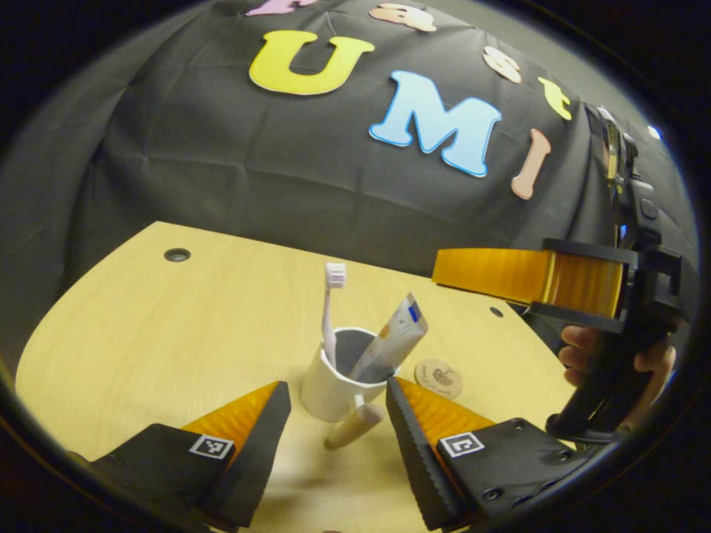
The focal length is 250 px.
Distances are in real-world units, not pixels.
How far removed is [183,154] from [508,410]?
3.276 feet

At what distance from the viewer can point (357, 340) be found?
0.832 ft

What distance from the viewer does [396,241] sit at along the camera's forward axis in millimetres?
718

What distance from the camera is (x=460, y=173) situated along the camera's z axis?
1.972ft

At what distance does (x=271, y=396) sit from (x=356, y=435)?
0.401 feet

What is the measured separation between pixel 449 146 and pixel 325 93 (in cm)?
35.8

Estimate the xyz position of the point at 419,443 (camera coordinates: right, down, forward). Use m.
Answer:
(0.028, 0.079, 0.069)

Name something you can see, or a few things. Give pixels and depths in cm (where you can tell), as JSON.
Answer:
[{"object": "white cup", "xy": [325, 387], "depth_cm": 20.7}, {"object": "yellow wooden desktop", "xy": [165, 336]}, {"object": "toothbrush", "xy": [336, 276]}, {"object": "small round coaster", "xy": [438, 378]}, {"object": "toothpaste tube", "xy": [394, 337]}]

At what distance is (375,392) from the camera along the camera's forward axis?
0.655 ft

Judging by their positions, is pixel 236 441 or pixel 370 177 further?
pixel 370 177

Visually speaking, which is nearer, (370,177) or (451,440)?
(451,440)

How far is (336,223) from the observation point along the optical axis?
661 mm

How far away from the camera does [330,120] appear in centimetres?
50.0

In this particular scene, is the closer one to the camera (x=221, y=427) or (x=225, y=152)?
(x=221, y=427)

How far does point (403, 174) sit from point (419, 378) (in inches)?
21.77

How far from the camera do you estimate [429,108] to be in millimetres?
494

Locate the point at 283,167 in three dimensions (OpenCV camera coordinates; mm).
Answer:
(-177, -290, 552)

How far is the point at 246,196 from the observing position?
1.885 feet
